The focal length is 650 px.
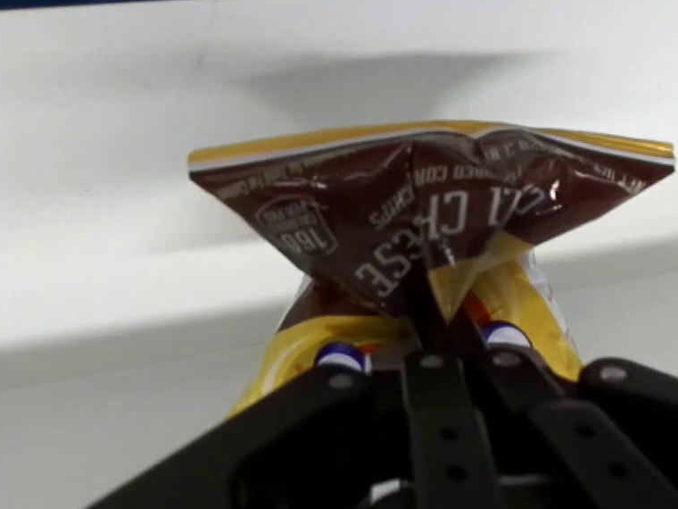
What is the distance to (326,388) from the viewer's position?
4.57 inches

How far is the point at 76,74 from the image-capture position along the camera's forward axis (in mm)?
194

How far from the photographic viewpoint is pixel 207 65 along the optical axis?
204 millimetres

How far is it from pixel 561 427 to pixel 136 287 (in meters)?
0.28

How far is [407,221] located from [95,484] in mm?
368

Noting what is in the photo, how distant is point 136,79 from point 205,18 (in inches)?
1.23

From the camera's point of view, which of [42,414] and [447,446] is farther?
[42,414]

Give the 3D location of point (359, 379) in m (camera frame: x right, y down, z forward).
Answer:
(0.004, 0.023, 0.119)

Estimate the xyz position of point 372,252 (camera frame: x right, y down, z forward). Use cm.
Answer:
(0.8, 0.0, 14.9)

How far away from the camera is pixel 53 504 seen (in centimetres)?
41.8

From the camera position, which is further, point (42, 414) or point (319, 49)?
point (42, 414)

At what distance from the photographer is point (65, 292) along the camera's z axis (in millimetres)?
326

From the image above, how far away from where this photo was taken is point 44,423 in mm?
431

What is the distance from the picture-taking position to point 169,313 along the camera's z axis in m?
0.38

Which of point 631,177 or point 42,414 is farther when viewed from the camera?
point 42,414

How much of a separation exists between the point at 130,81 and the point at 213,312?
212 millimetres

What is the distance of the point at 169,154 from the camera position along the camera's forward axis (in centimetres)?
24.1
